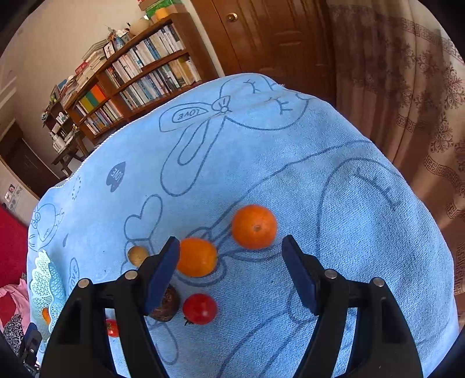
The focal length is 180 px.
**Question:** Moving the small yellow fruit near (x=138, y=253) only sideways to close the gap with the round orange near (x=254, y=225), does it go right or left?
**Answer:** right

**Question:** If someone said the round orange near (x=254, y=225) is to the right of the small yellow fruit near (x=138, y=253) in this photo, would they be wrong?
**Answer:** no

